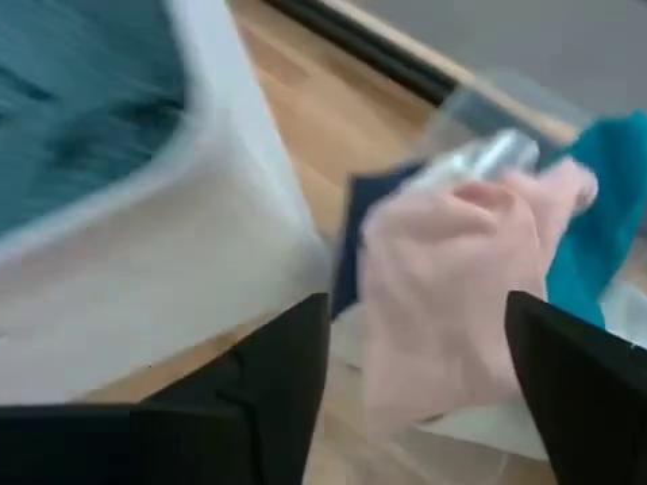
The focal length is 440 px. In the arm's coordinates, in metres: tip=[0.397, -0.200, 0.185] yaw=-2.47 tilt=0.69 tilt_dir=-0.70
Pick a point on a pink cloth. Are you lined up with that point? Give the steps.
Pink cloth: at (457, 283)
Spot straight below the gripper: (441, 345)
Error right in the picture ~ 0.007 m
Error up in the picture ~ 0.024 m
Picture right, in the arm's axes = (cos(yaw), sin(yaw)) = (cos(-2.47), sin(-2.47)) = (-0.783, -0.622)
Picture up, in the arm's axes = (-sin(yaw), cos(yaw)) = (0.622, -0.783)
Move = error right * picture right + error up * picture up = 0.007 * (-0.783, -0.622) + 0.024 * (0.622, -0.783) = (0.009, -0.023) m
Goal = tip + move = (0.397, -0.200) + (0.009, -0.023) = (0.406, -0.223) m
Length of the move = sqrt(0.009**2 + (-0.023)**2) = 0.025 m
Lined up (within 0.02 m)? 0.025 >= 0.02, so no
